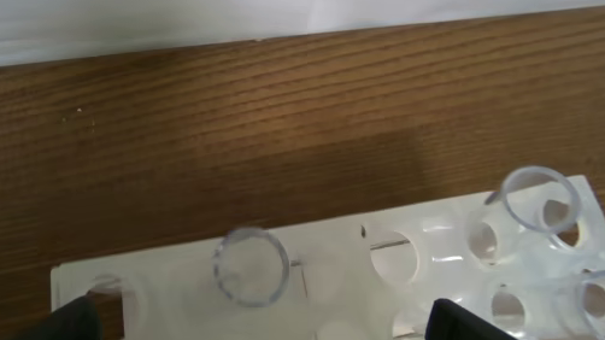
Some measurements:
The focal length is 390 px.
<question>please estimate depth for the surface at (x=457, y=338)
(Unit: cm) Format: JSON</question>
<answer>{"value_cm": 8.1}</answer>
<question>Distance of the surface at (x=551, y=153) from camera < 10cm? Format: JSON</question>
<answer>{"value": false}</answer>
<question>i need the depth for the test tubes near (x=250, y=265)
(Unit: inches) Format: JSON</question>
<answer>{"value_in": 4.5}</answer>
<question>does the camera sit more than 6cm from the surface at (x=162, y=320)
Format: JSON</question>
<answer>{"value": true}</answer>
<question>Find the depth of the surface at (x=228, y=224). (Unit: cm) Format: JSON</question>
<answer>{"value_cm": 20.8}</answer>
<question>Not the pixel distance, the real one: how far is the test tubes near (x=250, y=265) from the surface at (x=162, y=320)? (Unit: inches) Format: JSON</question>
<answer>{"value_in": 1.1}</answer>
